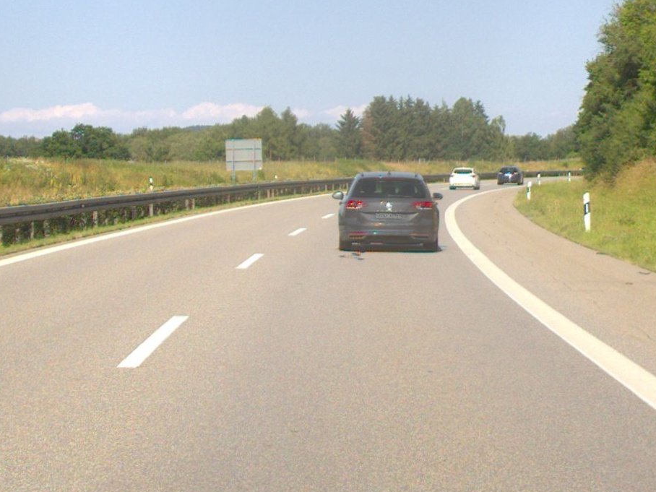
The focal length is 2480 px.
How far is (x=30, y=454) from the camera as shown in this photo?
42.6 ft

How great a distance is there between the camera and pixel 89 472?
1214 cm

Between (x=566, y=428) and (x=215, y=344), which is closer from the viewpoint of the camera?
(x=566, y=428)

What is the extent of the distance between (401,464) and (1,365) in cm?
657

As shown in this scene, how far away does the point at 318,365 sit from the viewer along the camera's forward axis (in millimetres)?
18678

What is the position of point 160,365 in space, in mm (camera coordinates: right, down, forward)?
(-1250, 887, 18504)

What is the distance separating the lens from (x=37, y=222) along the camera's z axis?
47146 mm

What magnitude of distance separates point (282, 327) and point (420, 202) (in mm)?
19250

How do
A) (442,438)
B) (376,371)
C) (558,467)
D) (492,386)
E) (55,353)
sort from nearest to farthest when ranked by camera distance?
1. (558,467)
2. (442,438)
3. (492,386)
4. (376,371)
5. (55,353)

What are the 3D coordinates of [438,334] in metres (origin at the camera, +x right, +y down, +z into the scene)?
(0.97, 0.78, 21.91)

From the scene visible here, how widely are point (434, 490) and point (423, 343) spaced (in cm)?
917

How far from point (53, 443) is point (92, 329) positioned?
8952 millimetres

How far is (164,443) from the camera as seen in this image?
1347 centimetres

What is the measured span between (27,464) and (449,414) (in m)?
3.45

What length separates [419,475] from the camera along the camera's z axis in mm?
12130

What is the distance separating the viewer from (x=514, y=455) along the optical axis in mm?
13024

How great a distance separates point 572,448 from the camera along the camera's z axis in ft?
43.9

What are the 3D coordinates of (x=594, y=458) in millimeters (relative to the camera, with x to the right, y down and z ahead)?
(1393, 1099, 12931)

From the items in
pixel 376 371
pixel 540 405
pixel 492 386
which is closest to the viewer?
pixel 540 405

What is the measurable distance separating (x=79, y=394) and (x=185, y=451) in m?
3.21

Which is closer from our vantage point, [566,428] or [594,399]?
[566,428]

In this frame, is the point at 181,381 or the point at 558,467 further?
the point at 181,381

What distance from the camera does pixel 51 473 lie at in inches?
478
